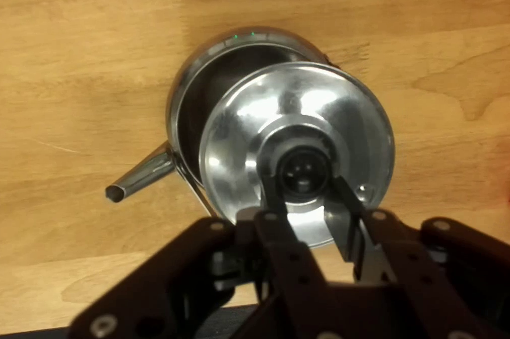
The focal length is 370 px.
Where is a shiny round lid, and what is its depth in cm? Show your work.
Pixel: (297, 105)
Edges: (201, 148), (390, 128)
Span in the image = √((390 - 201)² + (148 - 128)²) = 190 px
Real span ≈ 9.0 cm
Distance from the camera = focal length · real span / span in the image = 370 · 9.0 / 190 = 17.5 cm
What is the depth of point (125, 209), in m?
0.310
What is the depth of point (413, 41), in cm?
27.1
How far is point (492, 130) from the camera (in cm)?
29.6
